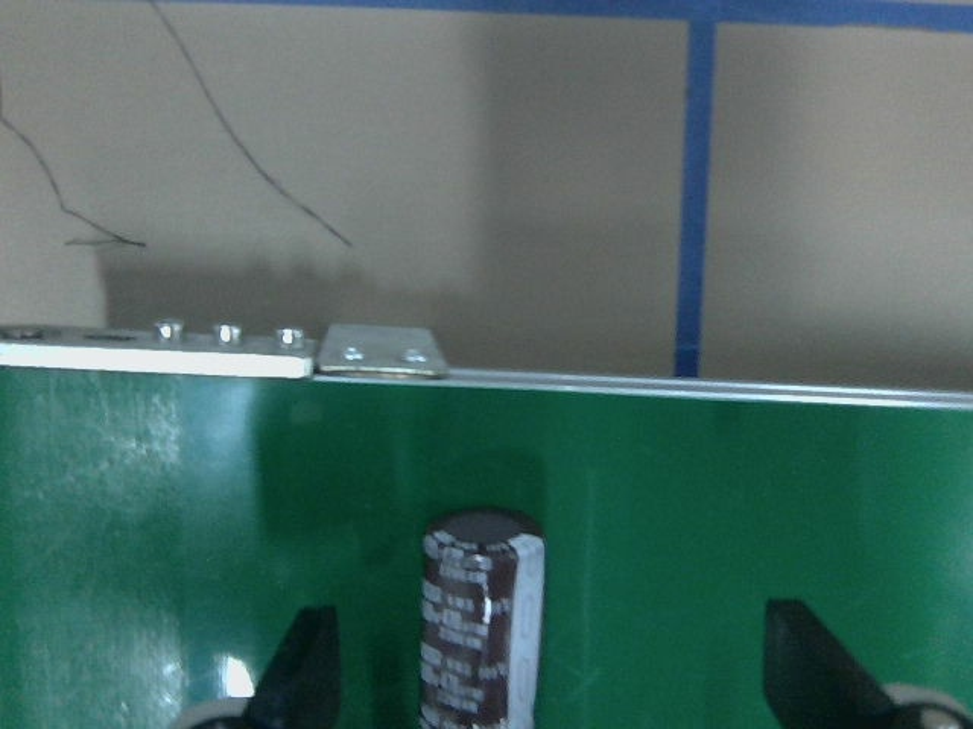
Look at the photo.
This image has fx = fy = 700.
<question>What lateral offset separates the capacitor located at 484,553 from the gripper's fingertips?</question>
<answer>0.014 metres to the left</answer>
